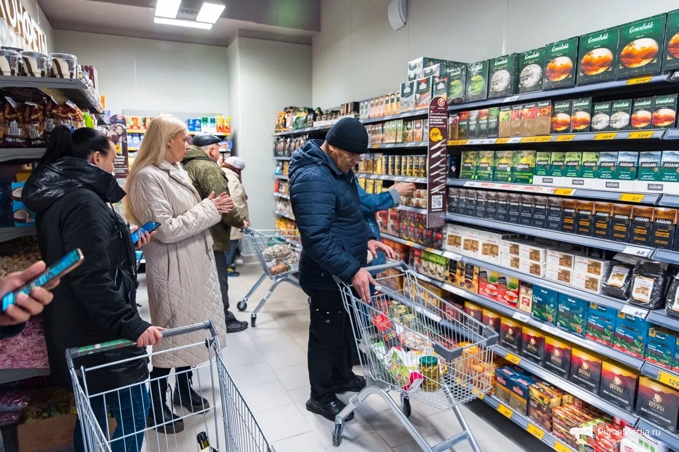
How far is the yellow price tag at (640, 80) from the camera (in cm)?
214.8
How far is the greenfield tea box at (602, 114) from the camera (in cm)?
238.5
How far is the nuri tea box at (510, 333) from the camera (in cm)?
302.5
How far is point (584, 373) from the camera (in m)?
2.555
